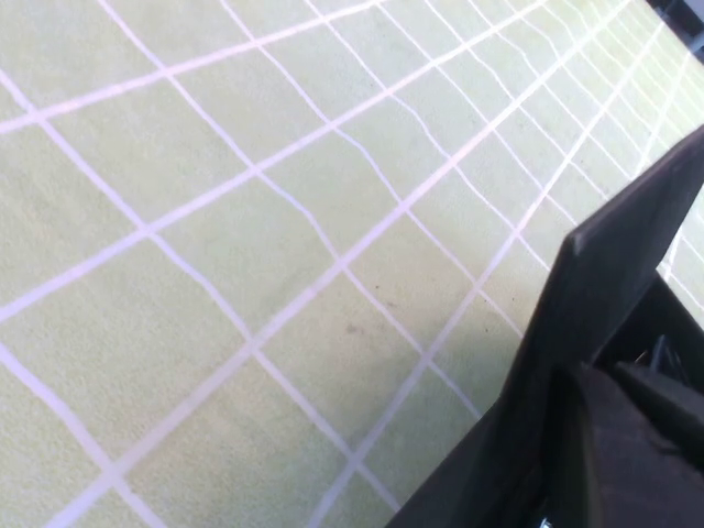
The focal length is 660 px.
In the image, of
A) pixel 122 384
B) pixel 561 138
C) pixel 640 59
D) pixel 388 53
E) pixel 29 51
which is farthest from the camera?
pixel 640 59

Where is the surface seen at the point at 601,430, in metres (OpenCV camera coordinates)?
(0.032, 0.020, 0.084)

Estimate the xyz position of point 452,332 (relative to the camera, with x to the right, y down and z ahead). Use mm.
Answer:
(34, 19, 217)

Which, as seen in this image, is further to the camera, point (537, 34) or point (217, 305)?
point (537, 34)

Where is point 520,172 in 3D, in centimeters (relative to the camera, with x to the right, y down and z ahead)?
(7.9, -4.6, 30.4)

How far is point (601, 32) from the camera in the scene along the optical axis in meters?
0.496

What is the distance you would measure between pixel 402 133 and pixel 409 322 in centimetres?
8.8

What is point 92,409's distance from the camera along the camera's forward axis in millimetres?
135

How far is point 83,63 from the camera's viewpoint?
7.14 inches

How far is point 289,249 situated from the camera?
191mm

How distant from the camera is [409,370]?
196mm

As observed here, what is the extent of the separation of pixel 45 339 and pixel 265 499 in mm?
58

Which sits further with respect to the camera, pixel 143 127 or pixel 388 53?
pixel 388 53

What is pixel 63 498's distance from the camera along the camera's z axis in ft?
0.406

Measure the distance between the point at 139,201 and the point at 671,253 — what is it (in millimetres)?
306

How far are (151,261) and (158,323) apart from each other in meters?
0.017

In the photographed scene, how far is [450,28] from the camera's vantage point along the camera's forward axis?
0.337 meters

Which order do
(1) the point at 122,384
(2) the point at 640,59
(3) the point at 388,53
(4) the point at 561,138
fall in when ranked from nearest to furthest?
(1) the point at 122,384 < (3) the point at 388,53 < (4) the point at 561,138 < (2) the point at 640,59

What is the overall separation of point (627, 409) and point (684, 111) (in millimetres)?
511

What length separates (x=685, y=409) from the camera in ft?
0.299

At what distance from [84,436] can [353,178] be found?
12.6cm

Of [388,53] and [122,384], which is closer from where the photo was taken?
[122,384]

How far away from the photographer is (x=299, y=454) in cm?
15.9
